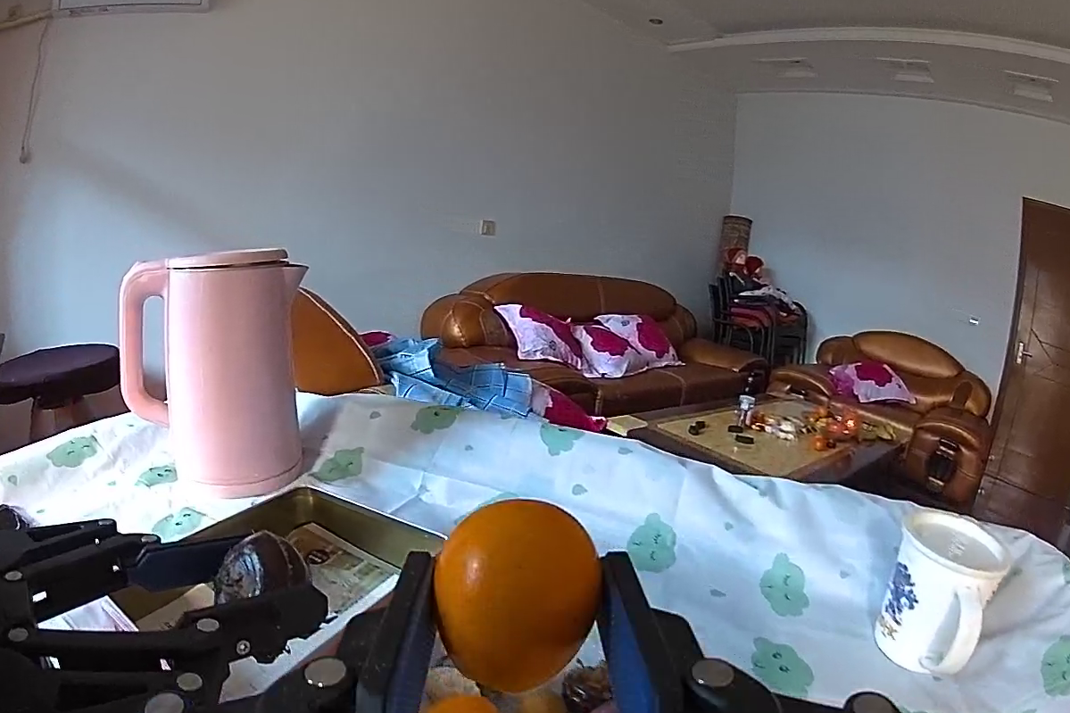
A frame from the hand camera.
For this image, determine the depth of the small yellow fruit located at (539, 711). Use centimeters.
~25.6 cm
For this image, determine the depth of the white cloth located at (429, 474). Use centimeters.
~53.5 cm
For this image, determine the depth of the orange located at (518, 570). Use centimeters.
~10.1 cm
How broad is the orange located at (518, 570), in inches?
~1.3 in
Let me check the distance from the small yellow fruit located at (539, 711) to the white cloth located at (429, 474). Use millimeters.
~311 mm
